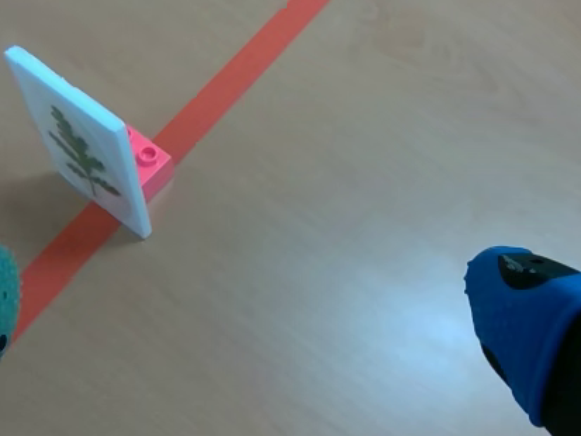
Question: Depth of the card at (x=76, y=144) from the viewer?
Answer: The depth is 227 mm.

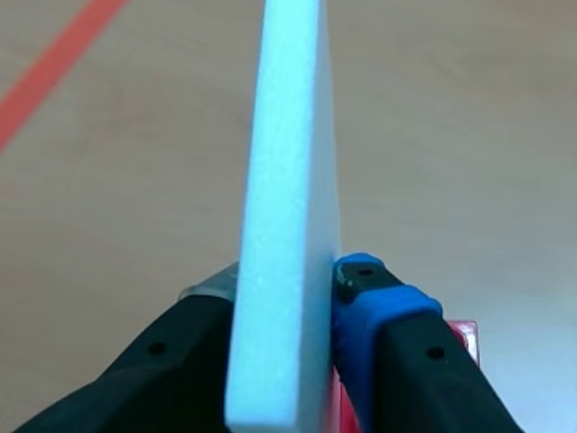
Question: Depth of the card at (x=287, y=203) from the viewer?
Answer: The depth is 83 mm.

